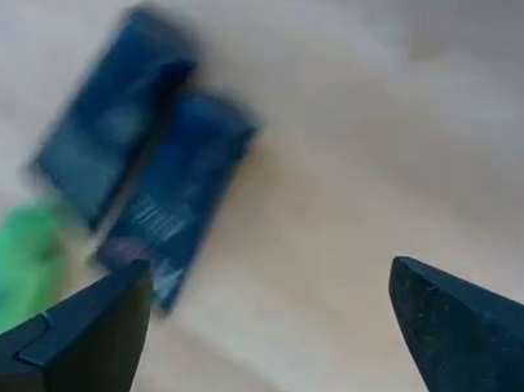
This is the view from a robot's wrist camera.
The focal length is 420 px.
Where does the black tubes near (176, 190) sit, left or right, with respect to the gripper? Left, judging by the image.
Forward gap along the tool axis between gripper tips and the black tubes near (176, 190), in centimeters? 4.6 cm.
